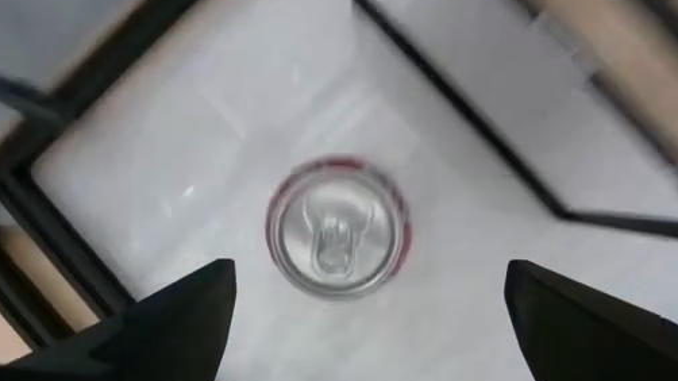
Q1. the surface at column 504, row 88 further than 70 cm from cam
(a) Yes
(b) No
A1. b

Q2. Q: distance between the surface at column 77, row 50 and the surface at column 239, row 119?
(a) 12.3 cm
(b) 5.6 cm
(c) 27.0 cm
(d) 2.5 cm
A2. a

Q3. What's the range from the camera to the surface at column 300, row 137?
(a) 29.6 cm
(b) 15.5 cm
A3. a

